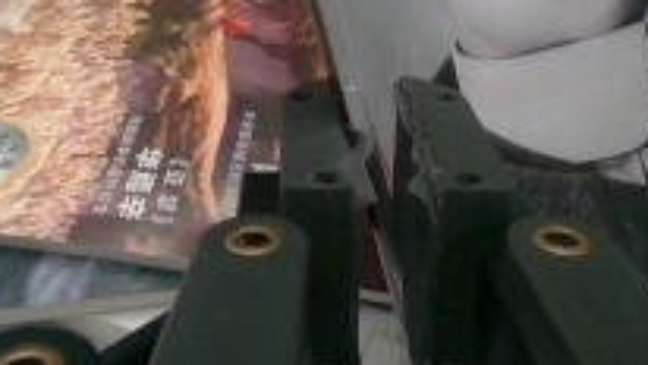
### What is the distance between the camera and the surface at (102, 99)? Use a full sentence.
The surface at (102, 99) appears at a camera distance of 212 mm.

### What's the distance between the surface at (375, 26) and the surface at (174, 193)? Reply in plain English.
Straight-line distance, the surface at (375, 26) to the surface at (174, 193): 95 mm.

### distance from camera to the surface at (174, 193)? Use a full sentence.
The camera's distance to the surface at (174, 193) comes out to 193 mm.

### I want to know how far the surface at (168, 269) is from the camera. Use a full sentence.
The surface at (168, 269) sits 183 mm from the camera.

